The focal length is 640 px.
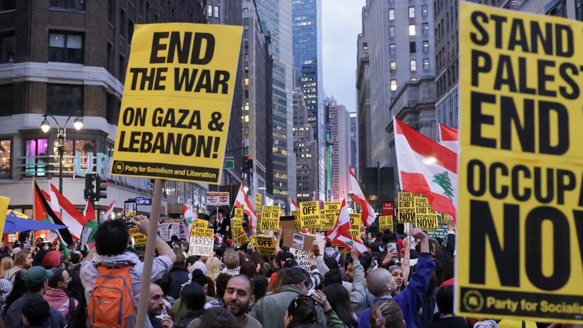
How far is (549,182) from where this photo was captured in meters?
3.09

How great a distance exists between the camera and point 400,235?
25261 mm

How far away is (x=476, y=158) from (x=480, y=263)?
0.49m

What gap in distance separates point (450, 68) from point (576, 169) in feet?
247

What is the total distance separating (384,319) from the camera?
4563mm

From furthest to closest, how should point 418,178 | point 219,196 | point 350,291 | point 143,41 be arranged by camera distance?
point 219,196 > point 418,178 > point 350,291 > point 143,41

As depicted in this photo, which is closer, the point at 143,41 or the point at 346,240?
the point at 143,41

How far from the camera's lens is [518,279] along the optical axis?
297 cm

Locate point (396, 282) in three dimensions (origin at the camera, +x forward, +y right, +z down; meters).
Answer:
(9.15, 1.48, 1.67)

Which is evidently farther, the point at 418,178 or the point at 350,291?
the point at 418,178

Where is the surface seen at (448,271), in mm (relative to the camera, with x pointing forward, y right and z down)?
(8647, 2082, 1438)

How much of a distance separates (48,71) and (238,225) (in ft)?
96.2

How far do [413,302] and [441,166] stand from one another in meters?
4.37

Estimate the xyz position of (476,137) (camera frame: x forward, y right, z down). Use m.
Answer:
(3.07, 0.87, -0.13)

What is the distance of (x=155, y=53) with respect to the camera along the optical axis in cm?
598

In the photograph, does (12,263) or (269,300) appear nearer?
(269,300)

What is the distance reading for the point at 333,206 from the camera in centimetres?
1941

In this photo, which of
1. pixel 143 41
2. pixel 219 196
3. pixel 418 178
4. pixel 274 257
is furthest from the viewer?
pixel 219 196

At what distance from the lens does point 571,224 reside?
10.1ft

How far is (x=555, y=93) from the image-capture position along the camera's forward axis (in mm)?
3255

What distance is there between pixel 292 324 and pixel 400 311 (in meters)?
1.46

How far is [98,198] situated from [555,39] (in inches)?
981

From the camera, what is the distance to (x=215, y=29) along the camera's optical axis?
5.89 metres
